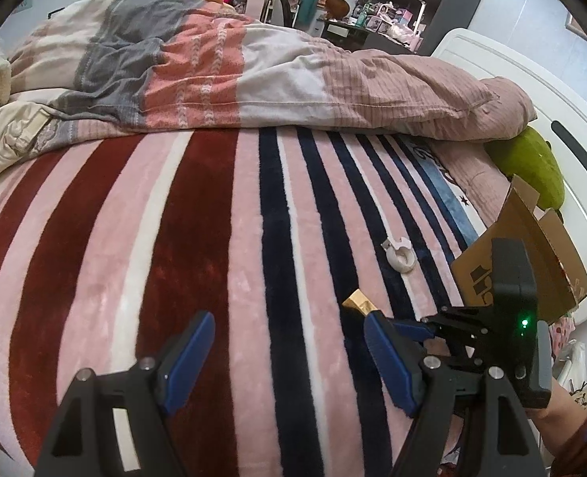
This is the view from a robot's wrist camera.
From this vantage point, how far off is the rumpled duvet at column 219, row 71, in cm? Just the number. 31.2
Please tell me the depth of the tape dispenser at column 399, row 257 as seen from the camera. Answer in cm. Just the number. 27.4
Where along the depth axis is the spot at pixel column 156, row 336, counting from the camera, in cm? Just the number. 15.5
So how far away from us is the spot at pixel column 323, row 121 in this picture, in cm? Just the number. 39.1
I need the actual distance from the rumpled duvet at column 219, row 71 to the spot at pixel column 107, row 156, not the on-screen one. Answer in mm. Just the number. 216
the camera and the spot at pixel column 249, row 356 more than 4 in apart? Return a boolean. True
